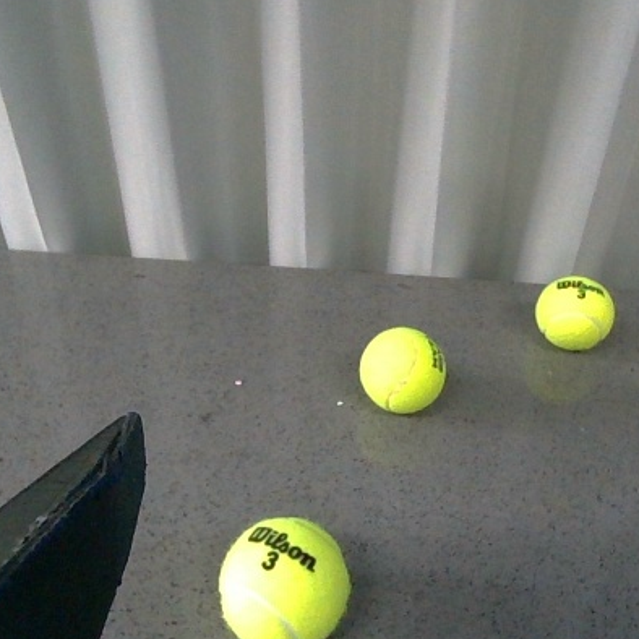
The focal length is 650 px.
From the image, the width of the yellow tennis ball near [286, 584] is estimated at 6.7 cm.
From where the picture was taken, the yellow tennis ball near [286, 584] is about 32.3 cm away.
